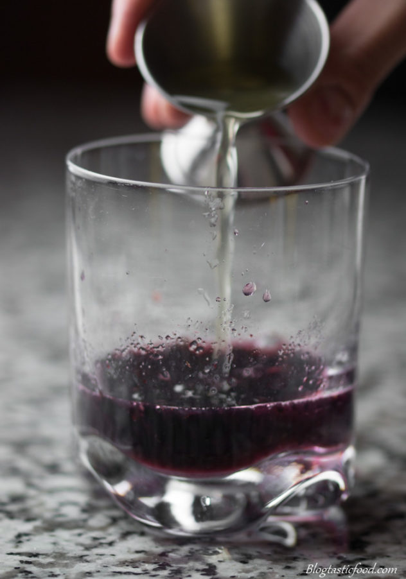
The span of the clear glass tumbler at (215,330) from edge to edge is 7.7 cm.
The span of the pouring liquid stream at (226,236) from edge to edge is 0.5 cm.
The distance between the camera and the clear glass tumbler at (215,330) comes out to 33.8 cm.
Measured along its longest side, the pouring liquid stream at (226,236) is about 6.9 cm.
